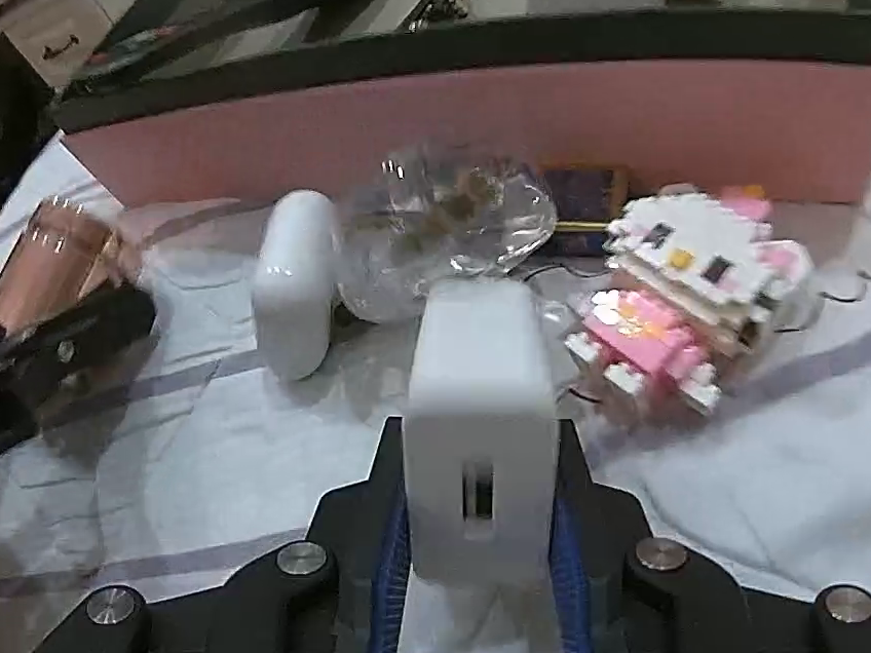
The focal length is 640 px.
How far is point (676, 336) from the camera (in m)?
0.127
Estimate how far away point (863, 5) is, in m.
0.118
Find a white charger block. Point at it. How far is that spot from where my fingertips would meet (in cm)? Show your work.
Where the fingertips would meet: pixel (480, 455), depth ≈ 12.9 cm
White charger block: pixel (478, 427), depth ≈ 8.9 cm
Forward = object depth − fingertip depth = 8.9 − 12.9 = -4.0 cm
Right of the fingertips ≈ -0.1 cm
Down from the fingertips ≈ -1.6 cm
Straight-line distance = √(forward² + right² + down²) = √((-4.0)² + (-0.1)² + (-1.6)²) = 4.3 cm
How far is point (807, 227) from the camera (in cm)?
15.0
